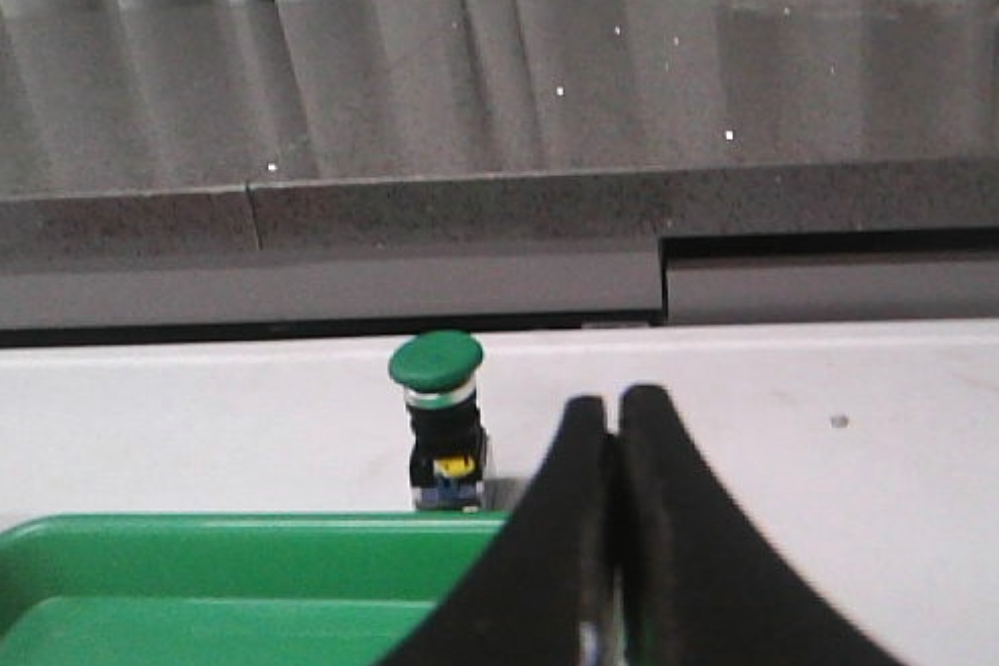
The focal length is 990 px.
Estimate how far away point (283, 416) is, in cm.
51.1
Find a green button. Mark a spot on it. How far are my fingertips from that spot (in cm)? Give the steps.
Where the fingertips would meet: pixel (632, 467), depth ≈ 11.7 cm
Green button: pixel (436, 360), depth ≈ 39.8 cm
Forward = object depth − fingertip depth = 39.8 − 11.7 = 28.1 cm
Right of the fingertips ≈ -7.1 cm
Down from the fingertips ≈ 3.4 cm
Distance = √(forward² + right² + down²) = √(28.1² + (-7.1)² + 3.4²) = 29.2 cm
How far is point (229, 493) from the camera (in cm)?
45.5
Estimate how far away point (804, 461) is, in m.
0.44
